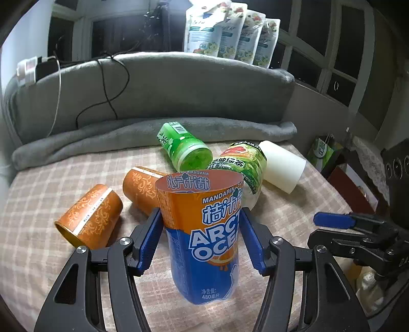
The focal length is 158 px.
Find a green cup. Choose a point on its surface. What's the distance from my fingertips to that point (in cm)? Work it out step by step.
Where the fingertips would meet: pixel (201, 210), depth ≈ 13.1 cm
Green cup: pixel (184, 148), depth ≈ 24.2 cm
Ahead = object depth − fingertip depth = 24.2 − 13.1 = 11.1 cm
Right of the fingertips ≈ -2.6 cm
Down from the fingertips ≈ -6.8 cm
Distance = √(ahead² + right² + down²) = √(11.1² + (-2.6)² + (-6.8)²) = 13.3 cm
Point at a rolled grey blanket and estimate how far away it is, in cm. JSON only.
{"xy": [153, 133], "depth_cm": 31.7}
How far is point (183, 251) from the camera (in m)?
0.090
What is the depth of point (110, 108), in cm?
28.5
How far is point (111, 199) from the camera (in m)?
0.169
